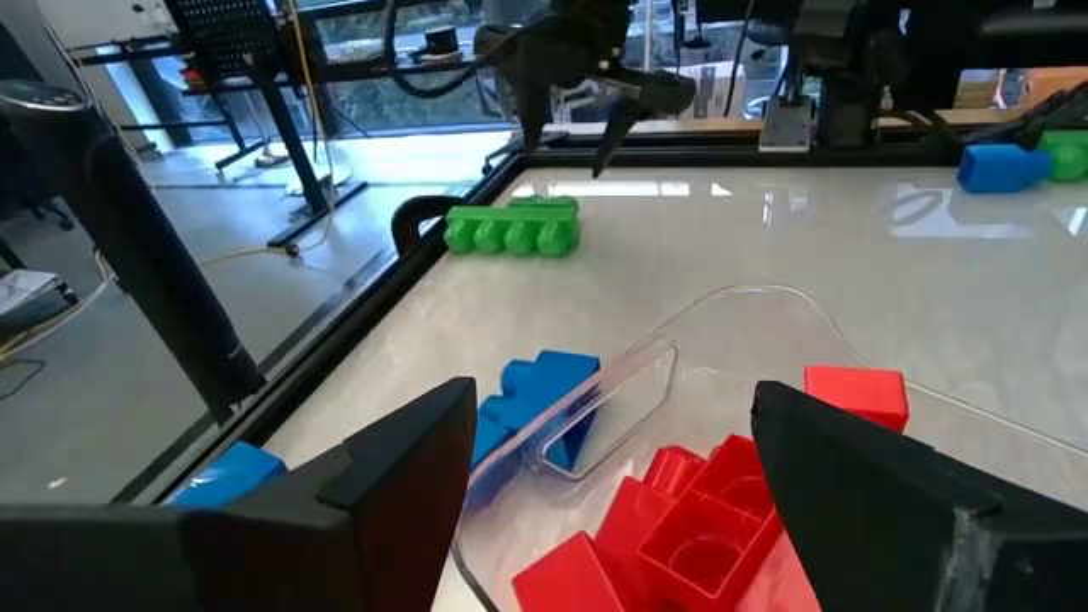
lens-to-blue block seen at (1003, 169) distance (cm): 45.9
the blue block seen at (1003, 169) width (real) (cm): 4.0
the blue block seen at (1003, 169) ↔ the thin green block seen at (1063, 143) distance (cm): 5.4
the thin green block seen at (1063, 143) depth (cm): 46.0
